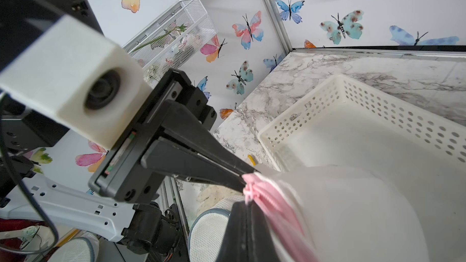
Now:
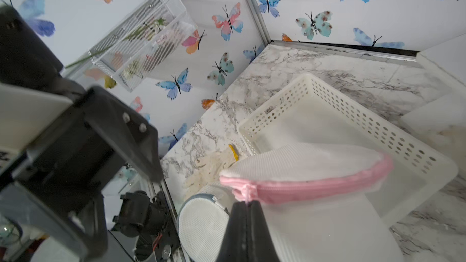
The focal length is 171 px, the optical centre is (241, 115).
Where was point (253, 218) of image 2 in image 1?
on the gripper
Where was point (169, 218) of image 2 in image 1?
[181, 235]
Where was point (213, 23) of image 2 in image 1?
[234, 31]
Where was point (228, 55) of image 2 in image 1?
[248, 64]
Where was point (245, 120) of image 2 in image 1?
[266, 128]
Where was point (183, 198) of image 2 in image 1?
[197, 213]
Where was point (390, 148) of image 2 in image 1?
[462, 161]
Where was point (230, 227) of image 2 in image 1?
on the gripper
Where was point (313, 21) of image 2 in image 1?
[340, 23]
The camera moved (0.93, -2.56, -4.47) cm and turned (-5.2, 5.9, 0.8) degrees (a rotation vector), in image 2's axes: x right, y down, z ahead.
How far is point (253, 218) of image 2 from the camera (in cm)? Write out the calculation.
In image 1: it moves with the camera, so can't triangulate
Estimated depth ~ 7.9 cm
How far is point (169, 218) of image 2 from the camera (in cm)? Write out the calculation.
In image 1: (181, 235)
Lens distortion: small, but non-square pixels can throw off triangulation
Estimated depth ~ 51.3 cm
